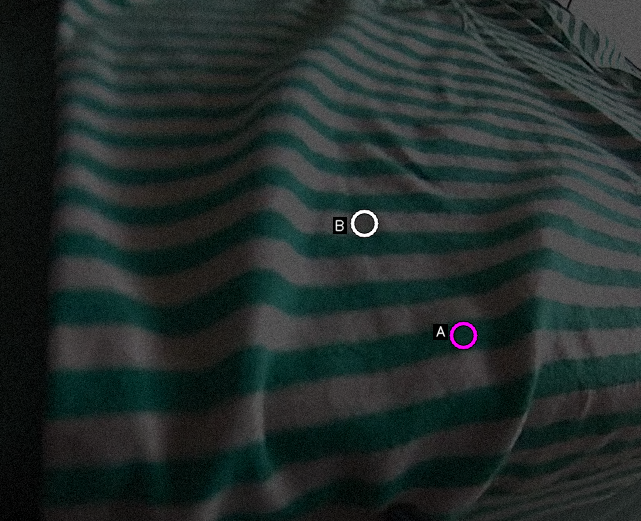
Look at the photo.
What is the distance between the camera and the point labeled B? It's about 168 mm away.
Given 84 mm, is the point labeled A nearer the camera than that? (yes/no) No.
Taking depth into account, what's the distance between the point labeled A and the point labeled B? 43 mm or so.
